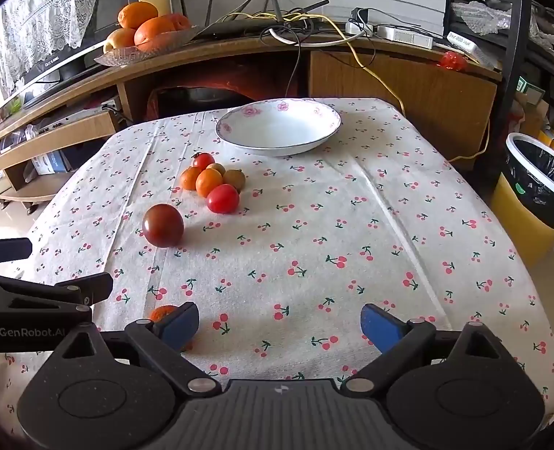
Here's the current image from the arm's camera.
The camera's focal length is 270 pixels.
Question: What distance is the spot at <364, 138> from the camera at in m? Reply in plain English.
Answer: 0.372 m from the camera.

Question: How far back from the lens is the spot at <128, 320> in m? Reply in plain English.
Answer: Roughly 0.186 m.

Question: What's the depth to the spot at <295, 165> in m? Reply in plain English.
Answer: Roughly 0.332 m from the viewpoint.

